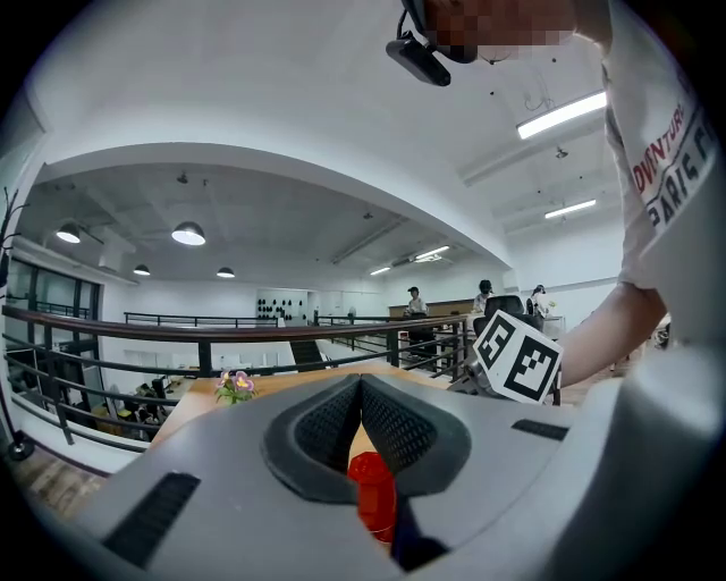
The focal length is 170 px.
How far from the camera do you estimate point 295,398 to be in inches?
2.84

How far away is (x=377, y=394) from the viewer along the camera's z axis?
0.085 meters

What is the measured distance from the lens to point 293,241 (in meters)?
4.611

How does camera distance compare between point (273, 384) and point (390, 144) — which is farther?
point (390, 144)

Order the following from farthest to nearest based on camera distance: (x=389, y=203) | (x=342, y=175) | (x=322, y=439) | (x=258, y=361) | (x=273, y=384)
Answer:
(x=258, y=361) > (x=389, y=203) > (x=342, y=175) > (x=273, y=384) > (x=322, y=439)

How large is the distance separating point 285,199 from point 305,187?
1.771 ft

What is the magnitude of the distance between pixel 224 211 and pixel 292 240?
1.930m

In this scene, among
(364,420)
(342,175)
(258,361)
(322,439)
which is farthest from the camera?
(258,361)

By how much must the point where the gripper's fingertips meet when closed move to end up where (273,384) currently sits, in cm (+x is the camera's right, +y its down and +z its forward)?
(-37.2, 33.8, 51.9)

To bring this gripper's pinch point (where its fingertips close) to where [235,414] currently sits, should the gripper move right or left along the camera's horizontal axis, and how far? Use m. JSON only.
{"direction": "left", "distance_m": 0.061}

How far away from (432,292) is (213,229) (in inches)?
250.50

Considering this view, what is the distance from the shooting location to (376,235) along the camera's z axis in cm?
434.2

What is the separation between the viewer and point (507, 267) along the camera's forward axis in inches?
139.63

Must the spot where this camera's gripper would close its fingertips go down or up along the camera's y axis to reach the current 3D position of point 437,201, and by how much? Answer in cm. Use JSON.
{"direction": "up", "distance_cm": 117.8}

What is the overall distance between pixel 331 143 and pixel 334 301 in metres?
4.446

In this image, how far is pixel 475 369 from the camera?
0.167 m

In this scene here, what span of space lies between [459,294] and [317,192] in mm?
4456

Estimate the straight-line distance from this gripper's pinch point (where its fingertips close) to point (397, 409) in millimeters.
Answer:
41

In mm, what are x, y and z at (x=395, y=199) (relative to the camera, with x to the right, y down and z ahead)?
(325, -854, 1440)

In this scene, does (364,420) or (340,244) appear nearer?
(364,420)

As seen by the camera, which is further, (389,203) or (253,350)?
(253,350)

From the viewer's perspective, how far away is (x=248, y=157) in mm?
854

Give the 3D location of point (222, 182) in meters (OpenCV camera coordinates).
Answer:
(-2.364, -1.900, 2.173)

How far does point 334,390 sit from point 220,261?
6.000 metres

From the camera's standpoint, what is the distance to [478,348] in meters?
0.180

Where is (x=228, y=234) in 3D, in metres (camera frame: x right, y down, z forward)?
(-3.532, -1.554, 3.811)

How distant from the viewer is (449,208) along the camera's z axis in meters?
2.036
